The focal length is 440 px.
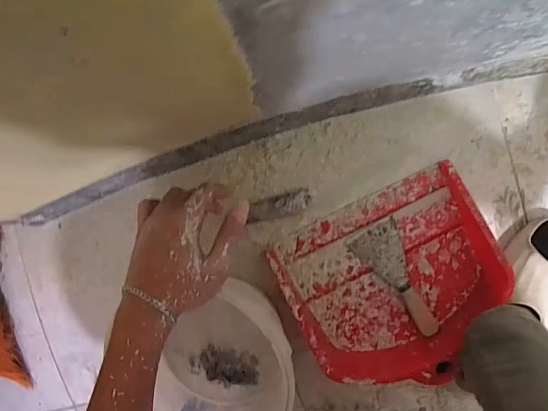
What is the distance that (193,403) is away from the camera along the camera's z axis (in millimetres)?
540

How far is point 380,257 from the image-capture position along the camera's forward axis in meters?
0.571

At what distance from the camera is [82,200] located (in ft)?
1.901

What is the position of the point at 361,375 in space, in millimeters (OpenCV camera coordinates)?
(100, 207, 501)

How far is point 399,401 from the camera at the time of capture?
578 mm

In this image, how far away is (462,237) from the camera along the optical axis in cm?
56.5

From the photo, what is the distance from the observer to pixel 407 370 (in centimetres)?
49.4

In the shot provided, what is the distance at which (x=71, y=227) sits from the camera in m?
0.623

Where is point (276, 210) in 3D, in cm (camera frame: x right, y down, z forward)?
(0.4, 0.7, 57.6)

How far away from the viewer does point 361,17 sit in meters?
0.271

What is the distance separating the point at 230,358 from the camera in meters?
0.552

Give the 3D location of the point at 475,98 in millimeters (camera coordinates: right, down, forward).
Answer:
(277, -158, 564)
